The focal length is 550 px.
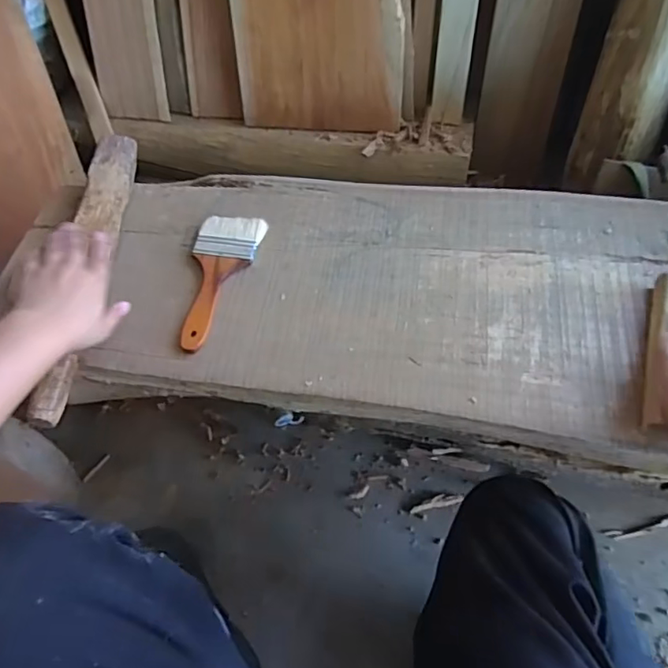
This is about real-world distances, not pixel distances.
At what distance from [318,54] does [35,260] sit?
20.45 inches

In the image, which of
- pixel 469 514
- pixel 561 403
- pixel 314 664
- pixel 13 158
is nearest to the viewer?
pixel 561 403

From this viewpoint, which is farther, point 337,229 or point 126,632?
point 337,229

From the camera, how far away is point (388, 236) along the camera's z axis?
0.642 meters

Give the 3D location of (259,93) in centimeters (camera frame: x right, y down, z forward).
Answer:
(-11.7, -37.9, 84.8)

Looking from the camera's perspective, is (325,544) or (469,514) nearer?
(469,514)

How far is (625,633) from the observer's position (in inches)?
21.12

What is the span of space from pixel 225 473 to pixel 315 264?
1.254 feet

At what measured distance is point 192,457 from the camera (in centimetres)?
84.2

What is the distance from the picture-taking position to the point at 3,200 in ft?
2.818

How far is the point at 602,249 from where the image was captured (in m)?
0.615

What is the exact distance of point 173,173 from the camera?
0.902 metres

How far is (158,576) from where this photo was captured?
1.233 feet

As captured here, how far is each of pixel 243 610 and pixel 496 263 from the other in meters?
0.551

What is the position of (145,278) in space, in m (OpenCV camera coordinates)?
(-0.221, -0.066, 0.630)

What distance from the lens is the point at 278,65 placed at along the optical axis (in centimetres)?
81.5

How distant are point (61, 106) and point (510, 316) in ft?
2.589

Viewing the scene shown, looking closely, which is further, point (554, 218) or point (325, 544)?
point (325, 544)

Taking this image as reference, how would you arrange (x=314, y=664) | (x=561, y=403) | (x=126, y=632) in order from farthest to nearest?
(x=314, y=664) → (x=561, y=403) → (x=126, y=632)

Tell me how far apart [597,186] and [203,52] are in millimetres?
621

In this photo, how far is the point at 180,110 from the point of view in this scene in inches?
35.81

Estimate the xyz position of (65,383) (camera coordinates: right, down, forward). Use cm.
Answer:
(-26.4, 4.8, 53.0)

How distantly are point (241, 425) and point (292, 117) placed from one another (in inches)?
19.61
